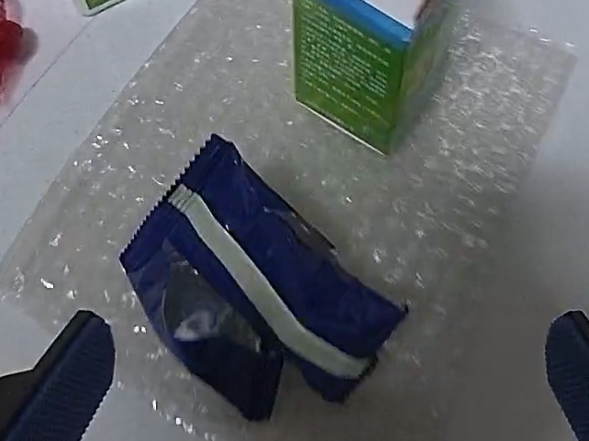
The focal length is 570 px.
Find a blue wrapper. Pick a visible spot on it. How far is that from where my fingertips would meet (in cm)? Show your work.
Where the fingertips would meet: at (338, 322), depth ≈ 12.9 cm
Blue wrapper: at (241, 287), depth ≈ 17.6 cm
Ahead = object depth - fingertip depth = 17.6 - 12.9 = 4.7 cm
Right of the fingertips ≈ -3.1 cm
Down from the fingertips ≈ 0.2 cm
Straight-line distance = √(ahead² + right² + down²) = √(4.7² + (-3.1)² + 0.2²) = 5.6 cm
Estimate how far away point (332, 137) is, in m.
0.24
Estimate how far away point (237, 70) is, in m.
0.25
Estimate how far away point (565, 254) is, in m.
0.22
